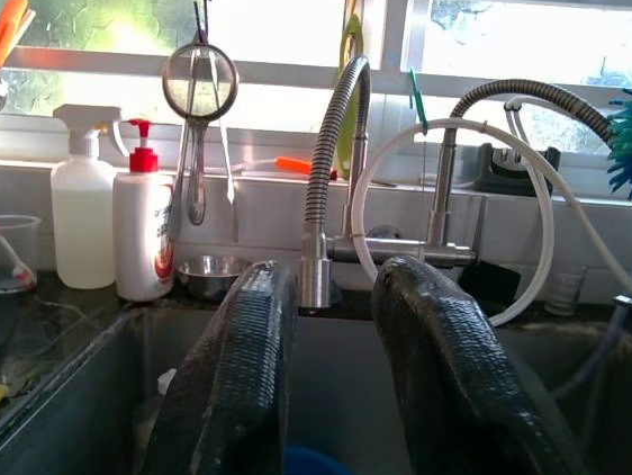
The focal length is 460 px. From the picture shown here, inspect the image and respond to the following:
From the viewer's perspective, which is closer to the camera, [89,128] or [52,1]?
[89,128]

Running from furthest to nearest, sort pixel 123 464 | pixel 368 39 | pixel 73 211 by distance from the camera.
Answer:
pixel 368 39 → pixel 73 211 → pixel 123 464

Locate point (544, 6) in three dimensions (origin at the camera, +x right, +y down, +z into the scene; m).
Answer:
(0.263, -0.266, 0.522)

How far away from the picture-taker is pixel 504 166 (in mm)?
560

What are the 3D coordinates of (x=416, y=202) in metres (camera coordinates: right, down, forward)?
(0.118, -0.041, 0.530)

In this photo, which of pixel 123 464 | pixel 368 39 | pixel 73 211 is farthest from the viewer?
pixel 368 39

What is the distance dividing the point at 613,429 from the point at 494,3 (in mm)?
488

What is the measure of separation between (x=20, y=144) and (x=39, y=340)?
26.3 cm

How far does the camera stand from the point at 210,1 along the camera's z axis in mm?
512

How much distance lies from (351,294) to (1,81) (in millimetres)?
468

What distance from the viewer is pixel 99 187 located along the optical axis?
459 millimetres

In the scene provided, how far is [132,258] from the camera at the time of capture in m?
0.45

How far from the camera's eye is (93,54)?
0.50 metres

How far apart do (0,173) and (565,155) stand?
687mm

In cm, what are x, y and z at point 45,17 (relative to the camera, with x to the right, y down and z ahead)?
(-33.5, -27.3, 54.6)

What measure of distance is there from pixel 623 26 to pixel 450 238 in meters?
0.32

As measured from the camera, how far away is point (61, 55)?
498 millimetres

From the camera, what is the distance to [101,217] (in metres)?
0.46

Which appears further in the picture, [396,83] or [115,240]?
[396,83]

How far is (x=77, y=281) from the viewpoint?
483 mm

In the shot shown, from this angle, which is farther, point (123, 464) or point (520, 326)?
point (520, 326)

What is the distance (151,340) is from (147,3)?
0.39 m

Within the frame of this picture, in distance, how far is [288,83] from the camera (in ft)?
1.67
